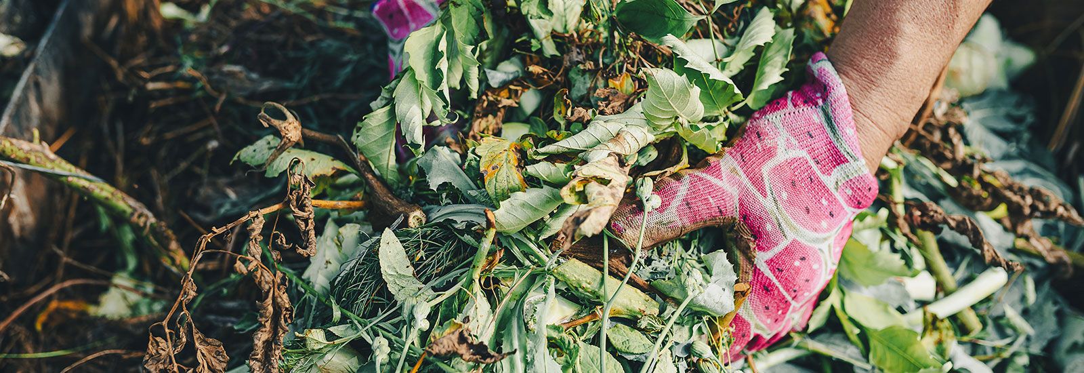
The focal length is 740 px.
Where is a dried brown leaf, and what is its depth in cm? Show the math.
Position in the image: (303, 207)
Edge pixels: (295, 159), (309, 256)
Span in the image = sqrt((309 - 295)^2 + (256 - 159)^2) = 98 px
Actual span ≈ 5.0 cm
Distance from the camera = focal length * actual span / span in the image = 740 * 5.0 / 98 = 37.8 cm
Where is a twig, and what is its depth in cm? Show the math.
Position in the image: (363, 169)
Edge pixels: (268, 102), (422, 224)
Span in the image = sqrt((422 - 268)^2 + (224 - 102)^2) = 196 px
Actual span ≈ 10.6 cm
Distance from the camera = focal length * actual span / span in the image = 740 * 10.6 / 196 = 40.0 cm
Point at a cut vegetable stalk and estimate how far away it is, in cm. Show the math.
Position in the image: (946, 279)
Edge pixels: (919, 231), (975, 333)
Span in the image = sqrt((975 - 919)^2 + (333 - 231)^2) = 116 px
Actual span ≈ 7.7 cm
Distance from the camera = focal length * actual span / span in the image = 740 * 7.7 / 116 = 49.1 cm
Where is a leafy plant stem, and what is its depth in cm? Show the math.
Position in the image: (963, 296)
Edge pixels: (908, 323), (1007, 275)
Span in the image = sqrt((1007 - 908)^2 + (323 - 275)^2) = 110 px
Actual span ≈ 7.3 cm
Distance from the camera = focal length * actual span / span in the image = 740 * 7.3 / 110 = 49.1 cm
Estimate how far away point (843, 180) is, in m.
0.400
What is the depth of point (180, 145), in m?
0.598
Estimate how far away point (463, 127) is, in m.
0.435
